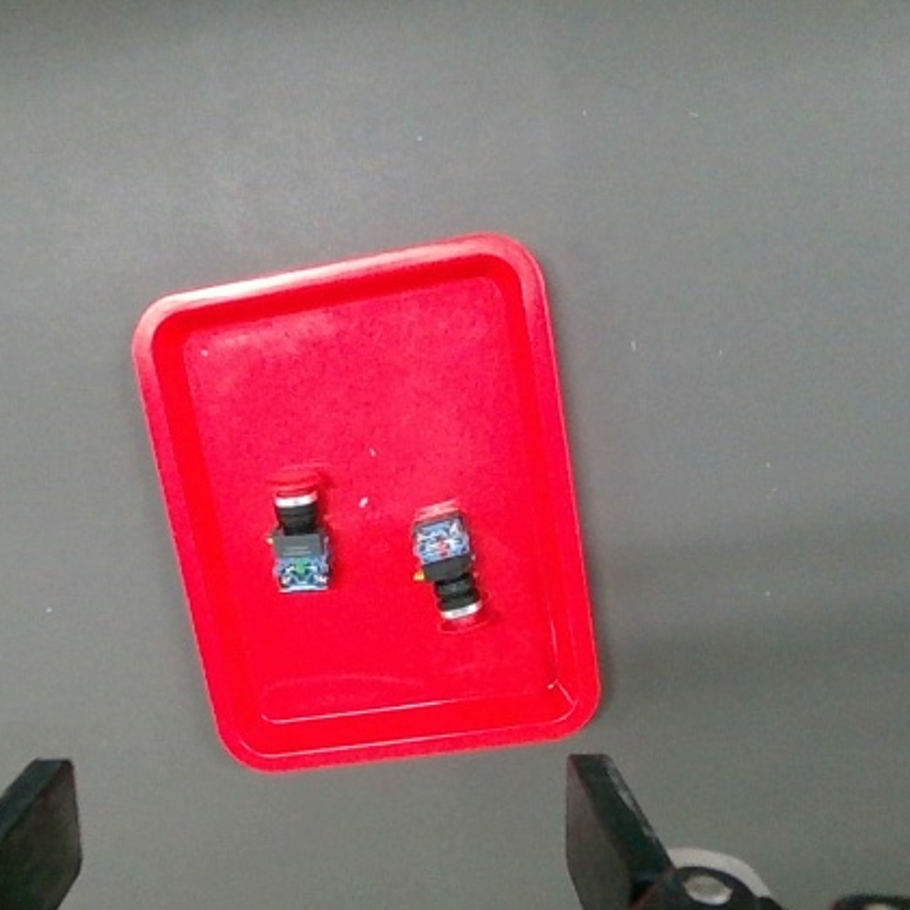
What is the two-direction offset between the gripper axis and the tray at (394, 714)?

2.1 cm right / 13.1 cm down

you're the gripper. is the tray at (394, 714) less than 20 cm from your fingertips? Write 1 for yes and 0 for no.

0

